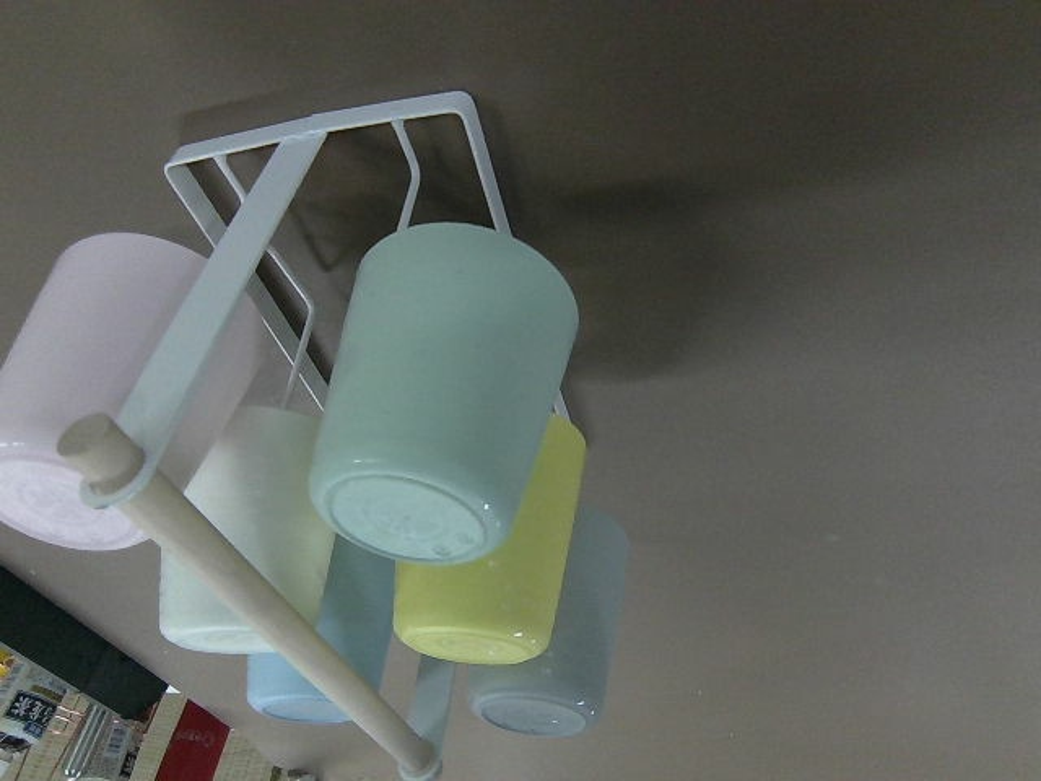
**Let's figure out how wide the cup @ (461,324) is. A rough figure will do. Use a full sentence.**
The cup @ (461,324) is roughly 62 mm across.

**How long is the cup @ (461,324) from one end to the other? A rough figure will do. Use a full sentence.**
Judging from the image, the cup @ (461,324) is about 100 mm long.

